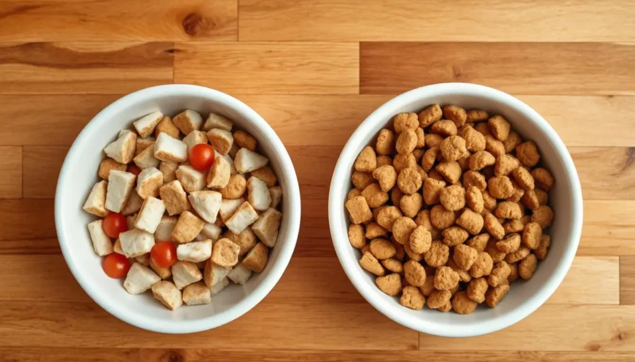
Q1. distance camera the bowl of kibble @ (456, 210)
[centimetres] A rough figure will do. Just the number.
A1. 50

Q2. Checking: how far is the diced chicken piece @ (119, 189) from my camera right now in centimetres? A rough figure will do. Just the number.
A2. 50

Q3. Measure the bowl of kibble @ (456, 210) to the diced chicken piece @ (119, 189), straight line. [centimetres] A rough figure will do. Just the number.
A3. 21

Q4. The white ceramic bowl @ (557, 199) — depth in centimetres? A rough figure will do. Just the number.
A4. 51

